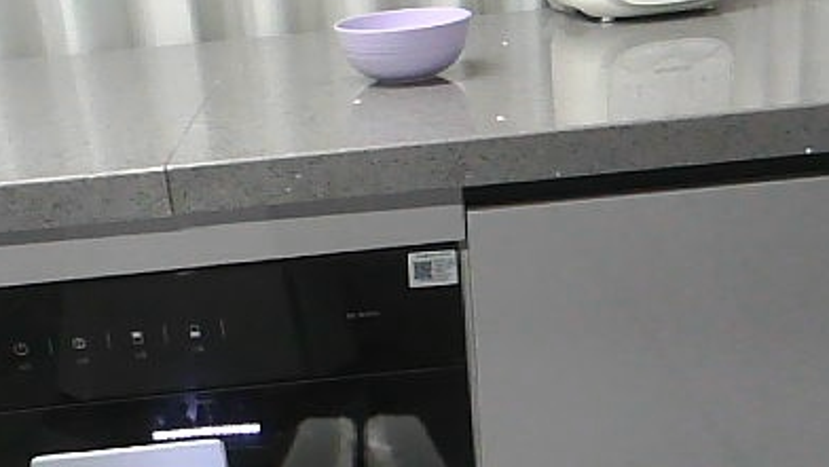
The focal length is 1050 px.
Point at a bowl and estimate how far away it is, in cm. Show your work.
Pixel: (394, 45)
Edges: (343, 50), (463, 40)
Apparent size = √((463 − 343)² + (50 − 40)²) = 120 px
Actual size ≈ 11.5 cm
Depth = focal length × actual size / apparent size = 1050 × 11.5 / 120 = 100.6 cm
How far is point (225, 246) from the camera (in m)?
0.84
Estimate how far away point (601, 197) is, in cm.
83.5
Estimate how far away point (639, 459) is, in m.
0.92
